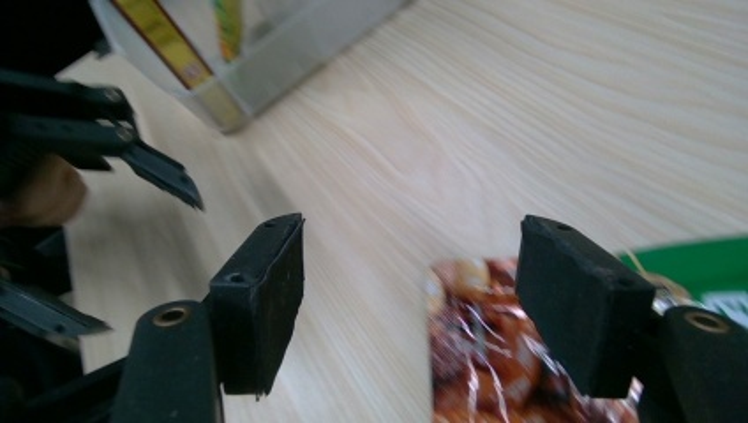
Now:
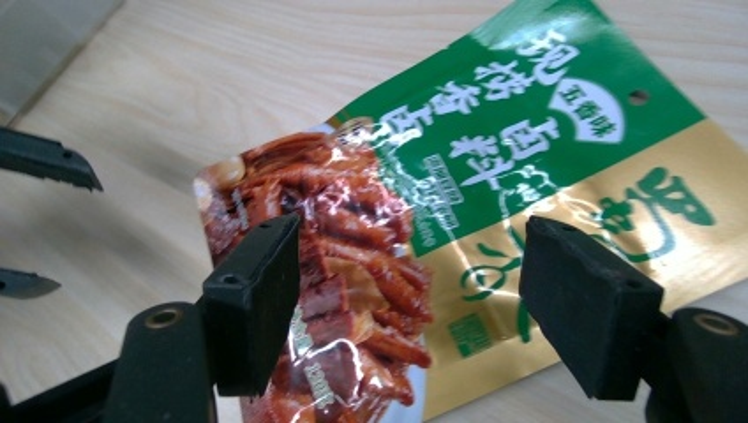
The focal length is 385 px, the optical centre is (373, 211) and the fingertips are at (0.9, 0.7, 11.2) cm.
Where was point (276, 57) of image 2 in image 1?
[540, 147]
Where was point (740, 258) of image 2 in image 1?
out of view
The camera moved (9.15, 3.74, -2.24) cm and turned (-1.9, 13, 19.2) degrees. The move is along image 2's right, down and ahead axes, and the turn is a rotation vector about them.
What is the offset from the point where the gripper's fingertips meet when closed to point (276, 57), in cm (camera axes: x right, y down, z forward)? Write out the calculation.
Match in image 1: (540, 147)
Lens distortion: small
With the camera's turn undone = (540, 147) rotated by (1.9, -13, -19.2) degrees = (416, 104)
Disparity in x = 416 - 276 = 140 px
Pixels from centre = 416 - 373 = 43 px
Depth = (focal length * move right - pixels from centre * move ahead) / disparity = (385 * 9.15 - 43 * (-2.24)) / 140 = (3522.75 - (-96.32)) / 140 = 3619.07 / 140 = 25.9 cm
Right of the camera ~ -6.6 cm
Down from the camera ~ -10.5 cm
From the fingertips = (right, down, depth) - fingertips = (-6.6, -10.5, 25.9) - (0.9, 0.7, 11.2) = (-7.5, -11.2, 14.7) cm
Between the fingers? no
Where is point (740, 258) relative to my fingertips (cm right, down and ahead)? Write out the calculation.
Match in image 1: out of view, so can't triangulate
Depth by eye ~ 13.9 cm
Right of the camera = (x - centre x) * depth / focal length = (740 - 373) * 13.9 / 385 = 13.3 cm
Down from the camera = (y - centre y) * depth / focal length = (258 - 211) * 13.9 / 385 = 1.7 cm
From the fingertips = (right, down, depth) - fingertips = (13.3, 1.7, 13.9) - (0.9, 0.7, 11.2) = (12.4, 1.0, 2.7) cm
Between the fingers? no
